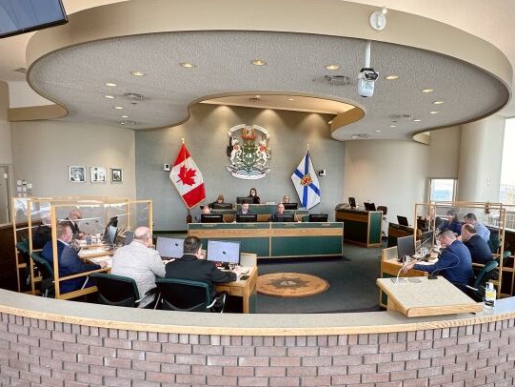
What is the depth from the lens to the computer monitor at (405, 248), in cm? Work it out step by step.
Edge pixels: (405, 236), (405, 260)
Real size across the line of sight ≈ 36.6 cm
Size in the image = 260 - 236 = 24 px
Focal length ≈ 380 px
Depth = focal length × real size / size in the image = 380 × 36.6 / 24 = 579.5 cm
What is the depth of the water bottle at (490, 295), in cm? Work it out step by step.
Edge pixels: (490, 281), (490, 307)
Real size across the line of sight ≈ 18.1 cm
Size in the image = 307 - 281 = 26 px
Depth = focal length × real size / size in the image = 380 × 18.1 / 26 = 264.5 cm
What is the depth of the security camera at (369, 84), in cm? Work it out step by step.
Edge pixels: (370, 67), (362, 97)
Real size across the line of sight ≈ 34.9 cm
Size in the image = √((370 - 362)² + (97 - 67)²) = 31 px
Depth = focal length × real size / size in the image = 380 × 34.9 / 31 = 427.8 cm
